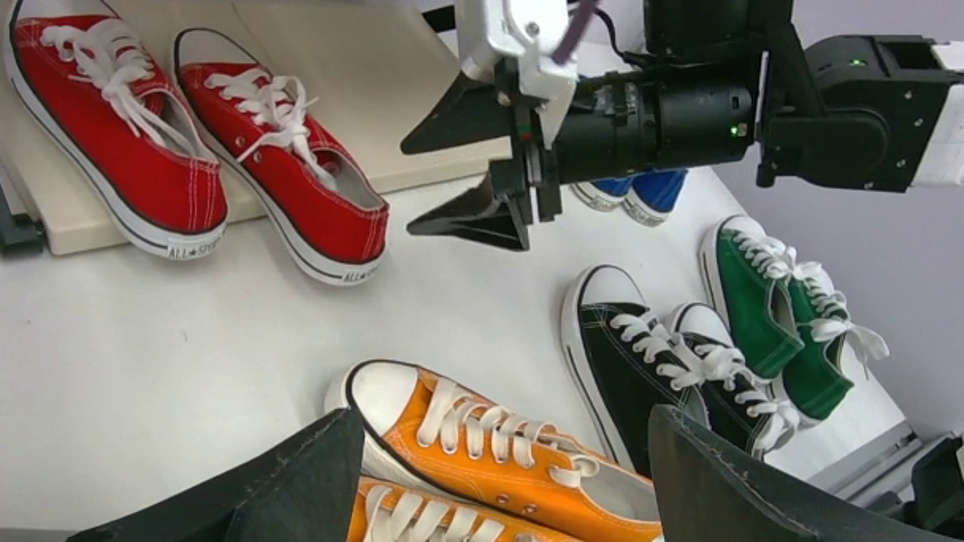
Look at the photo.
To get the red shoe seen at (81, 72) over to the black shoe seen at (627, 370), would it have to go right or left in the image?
right

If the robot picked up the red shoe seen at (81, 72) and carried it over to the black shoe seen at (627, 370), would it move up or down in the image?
down

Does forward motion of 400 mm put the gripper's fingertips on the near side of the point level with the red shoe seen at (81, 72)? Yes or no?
no

